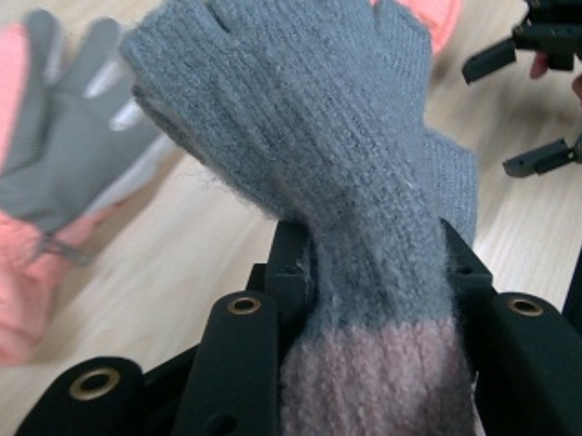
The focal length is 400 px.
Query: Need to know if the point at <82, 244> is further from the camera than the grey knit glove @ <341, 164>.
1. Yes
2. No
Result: 1
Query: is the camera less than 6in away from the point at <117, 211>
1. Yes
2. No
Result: 2
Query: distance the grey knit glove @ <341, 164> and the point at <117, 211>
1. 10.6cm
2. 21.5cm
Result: 2
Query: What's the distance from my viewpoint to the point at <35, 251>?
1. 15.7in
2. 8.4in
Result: 2
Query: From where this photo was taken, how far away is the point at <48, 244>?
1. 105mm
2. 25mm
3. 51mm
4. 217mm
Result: 4
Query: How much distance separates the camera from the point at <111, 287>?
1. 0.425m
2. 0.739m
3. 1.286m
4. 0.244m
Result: 4
